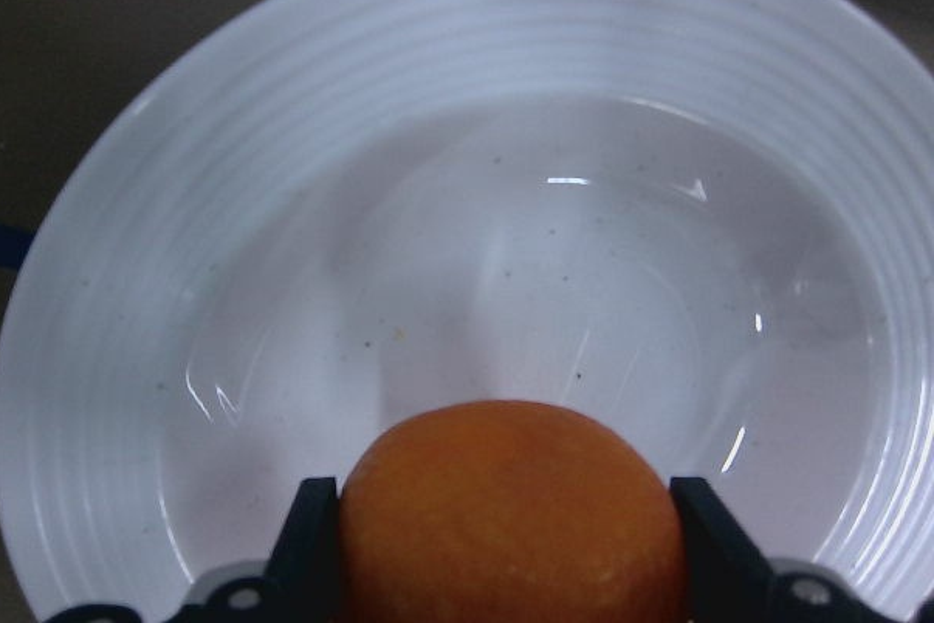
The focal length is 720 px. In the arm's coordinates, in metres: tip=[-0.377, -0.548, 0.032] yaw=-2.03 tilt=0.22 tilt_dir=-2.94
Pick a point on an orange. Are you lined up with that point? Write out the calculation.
Orange: pixel (508, 515)
Spot straight below the gripper: (480, 459)
Offset right in the image ≈ -0.006 m (as if seen from straight overhead; perspective puts the point's pixel right of the landing spot)
Offset up in the image ≈ 0.023 m (as if seen from straight overhead; perspective puts the point's pixel below the landing spot)
Image right, in the arm's axes = (cos(yaw), sin(yaw)) = (cos(-2.03), sin(-2.03)) = (-0.443, -0.896)
Image up, in the arm's axes = (-sin(yaw), cos(yaw)) = (0.896, -0.443)
Move = offset right × image right + offset up × image up = -0.006 × (-0.443, -0.896) + 0.023 × (0.896, -0.443) = (0.023, -0.005) m
Goal = tip + move = (-0.377, -0.548) + (0.023, -0.005) = (-0.354, -0.553) m
Length of the move = √(0.023² + (-0.005)²) = 0.024 m
Lined up (within 0.02 m)? 0.024 ≥ 0.02, so no
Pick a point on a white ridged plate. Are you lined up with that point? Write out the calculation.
White ridged plate: pixel (130, 346)
Spot straight below the gripper: (480, 459)
Offset right in the image ≈ -0.074 m
Offset up in the image ≈ 0.044 m
Image right, in the arm's axes = (cos(yaw), sin(yaw)) = (cos(-2.03), sin(-2.03)) = (-0.443, -0.896)
Image up, in the arm's axes = (-sin(yaw), cos(yaw)) = (0.896, -0.443)
Move = offset right × image right + offset up × image up = -0.074 × (-0.443, -0.896) + 0.044 × (0.896, -0.443) = (0.072, 0.047) m
Goal = tip + move = (-0.377, -0.548) + (0.072, 0.047) = (-0.305, -0.501) m
Length of the move = √(0.072² + 0.047²) = 0.086 m
Lined up (within 0.02 m)? 0.086 ≥ 0.02, so no
